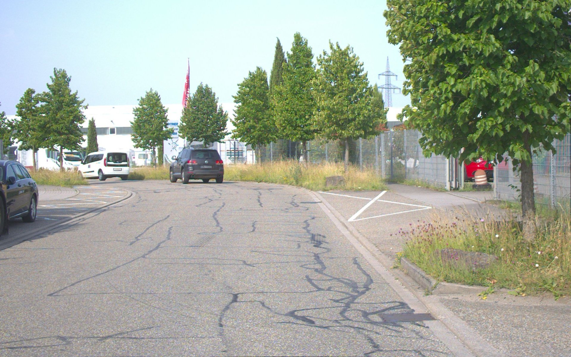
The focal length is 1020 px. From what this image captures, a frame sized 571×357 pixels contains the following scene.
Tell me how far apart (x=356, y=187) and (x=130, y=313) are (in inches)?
1036

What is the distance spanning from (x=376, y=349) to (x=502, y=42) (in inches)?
159

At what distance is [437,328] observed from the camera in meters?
9.26

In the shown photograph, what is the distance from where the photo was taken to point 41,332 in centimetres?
916

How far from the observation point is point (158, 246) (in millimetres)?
17238

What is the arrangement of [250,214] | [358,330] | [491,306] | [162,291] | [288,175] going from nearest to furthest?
[358,330]
[491,306]
[162,291]
[250,214]
[288,175]

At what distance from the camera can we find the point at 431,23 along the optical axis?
11.1 m

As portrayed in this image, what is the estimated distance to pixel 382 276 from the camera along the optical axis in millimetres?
13160

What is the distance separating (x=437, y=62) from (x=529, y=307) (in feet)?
9.46

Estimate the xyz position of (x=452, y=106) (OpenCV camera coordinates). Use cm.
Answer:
(189, -76, 1142)

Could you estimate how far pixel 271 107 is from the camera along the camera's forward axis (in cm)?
5293

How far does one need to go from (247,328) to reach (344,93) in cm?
2916

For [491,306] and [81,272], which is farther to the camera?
[81,272]

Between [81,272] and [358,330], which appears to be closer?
[358,330]

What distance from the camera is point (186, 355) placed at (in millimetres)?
8010

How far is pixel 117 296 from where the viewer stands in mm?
11382

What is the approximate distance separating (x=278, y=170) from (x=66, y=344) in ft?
133

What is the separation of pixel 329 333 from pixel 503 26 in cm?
395

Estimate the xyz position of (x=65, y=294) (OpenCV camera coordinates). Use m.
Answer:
(-2.50, 1.36, 11.69)

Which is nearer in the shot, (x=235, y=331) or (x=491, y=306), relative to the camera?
(x=235, y=331)

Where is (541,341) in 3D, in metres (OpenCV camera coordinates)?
(2.09, 1.34, 8.25)

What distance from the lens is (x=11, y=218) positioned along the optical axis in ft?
63.7

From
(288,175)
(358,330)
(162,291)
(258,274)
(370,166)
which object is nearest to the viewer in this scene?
(358,330)
